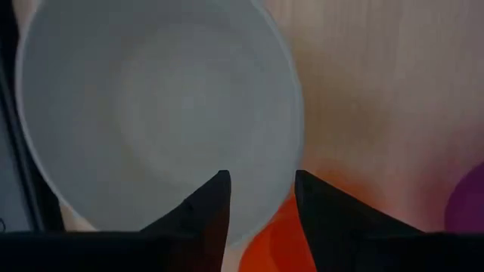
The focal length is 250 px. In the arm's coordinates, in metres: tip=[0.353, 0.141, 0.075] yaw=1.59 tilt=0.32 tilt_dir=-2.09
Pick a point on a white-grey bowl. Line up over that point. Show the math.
White-grey bowl: at (151, 113)
Going straight down, the gripper lands at: (285, 146)
Gap right in the picture ≈ -0.105 m
Gap up in the picture ≈ 0.023 m
Picture right, in the arm's axes = (cos(yaw), sin(yaw)) = (cos(1.59), sin(1.59)) = (-0.019, 1.000)
Picture up, in the arm's axes = (-sin(yaw), cos(yaw)) = (-1.000, -0.019)
Move = gap right × picture right + gap up × picture up = -0.105 × (-0.019, 1.000) + 0.023 × (-1.000, -0.019) = (-0.021, -0.105) m
New position = tip + move = (0.353, 0.141) + (-0.021, -0.105) = (0.332, 0.036) m
Length of the move = √((-0.021)² + (-0.105)²) = 0.107 m
Lined up already (within 0.02 m)? 0.107 ≥ 0.02, so no
